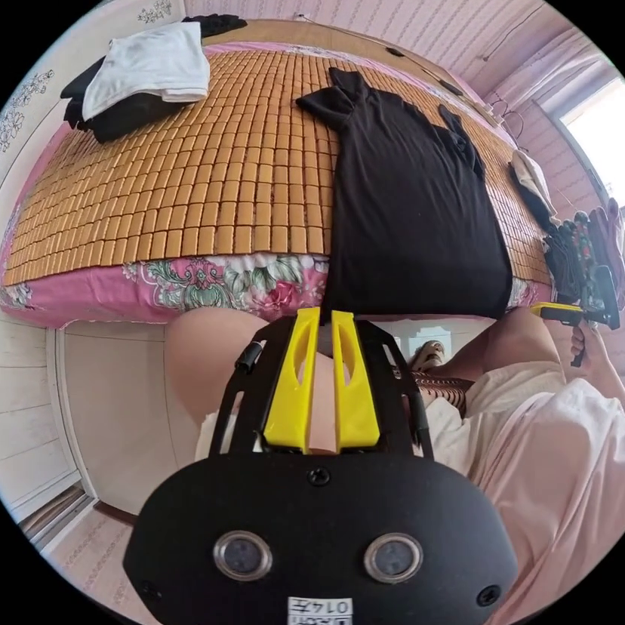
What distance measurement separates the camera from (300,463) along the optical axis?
0.05 metres

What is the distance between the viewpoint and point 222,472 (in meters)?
0.05

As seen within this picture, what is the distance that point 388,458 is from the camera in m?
0.05

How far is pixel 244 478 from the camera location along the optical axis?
0.148ft

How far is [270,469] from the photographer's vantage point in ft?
0.16

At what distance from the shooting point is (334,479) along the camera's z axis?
0.04m
